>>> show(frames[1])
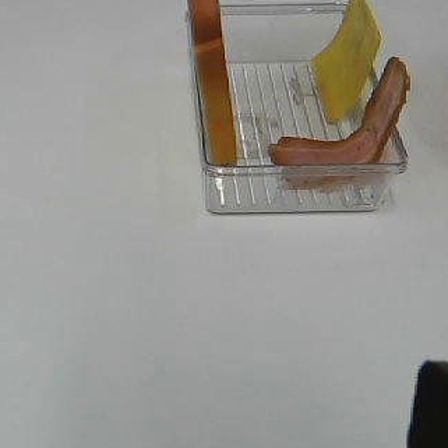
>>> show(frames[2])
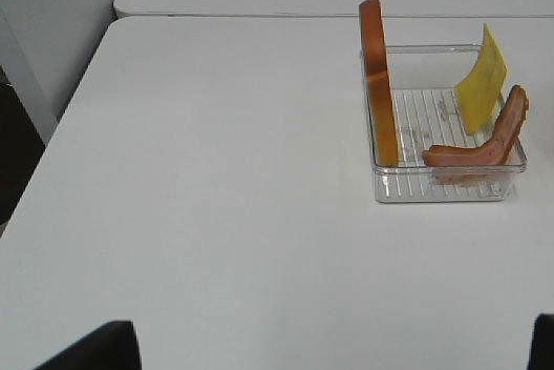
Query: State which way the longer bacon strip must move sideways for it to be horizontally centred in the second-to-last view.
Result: Left.
